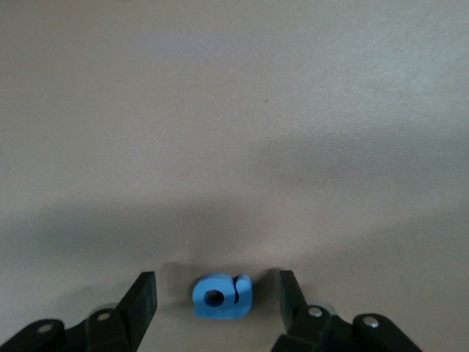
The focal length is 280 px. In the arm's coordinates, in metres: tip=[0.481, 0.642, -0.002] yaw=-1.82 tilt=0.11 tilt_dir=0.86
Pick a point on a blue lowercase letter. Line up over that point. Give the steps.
Blue lowercase letter: pixel (223, 297)
Spot straight below the gripper: (217, 280)
Error right in the image ~ 0.003 m
Error up in the image ~ -0.009 m
Image right, in the arm's axes = (cos(yaw), sin(yaw)) = (cos(-1.82), sin(-1.82)) = (-0.247, -0.969)
Image up, in the arm's axes = (-sin(yaw), cos(yaw)) = (0.969, -0.247)
Move = error right * image right + error up * image up = 0.003 * (-0.247, -0.969) + (-0.009) * (0.969, -0.247) = (-0.009, -0.001) m
Target = tip + move = (0.481, 0.642) + (-0.009, -0.001) = (0.472, 0.641) m
Distance to move = sqrt((-0.009)**2 + (-0.001)**2) = 0.009 m
Lined up before moving (within 0.02 m)? 0.009 < 0.02, so yes
